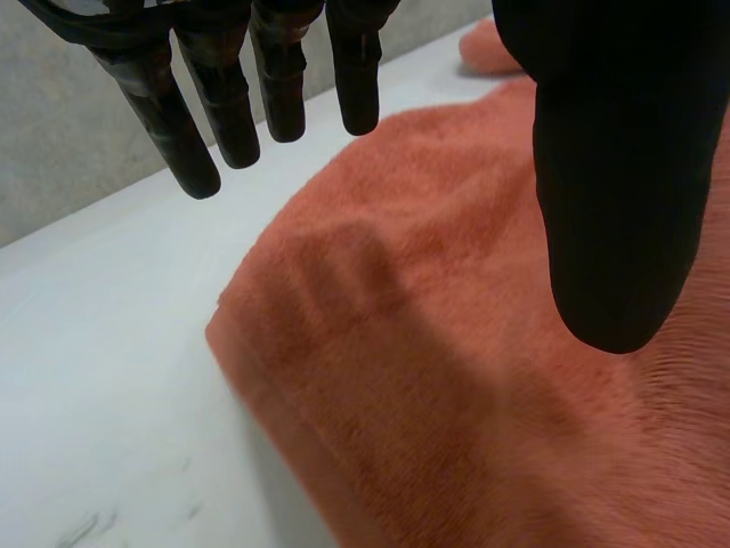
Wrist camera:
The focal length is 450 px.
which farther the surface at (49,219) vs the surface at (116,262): the surface at (49,219)
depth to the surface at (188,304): 13 inches
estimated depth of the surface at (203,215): 18 inches
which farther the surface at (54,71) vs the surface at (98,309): the surface at (54,71)
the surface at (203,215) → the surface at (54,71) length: 12 inches
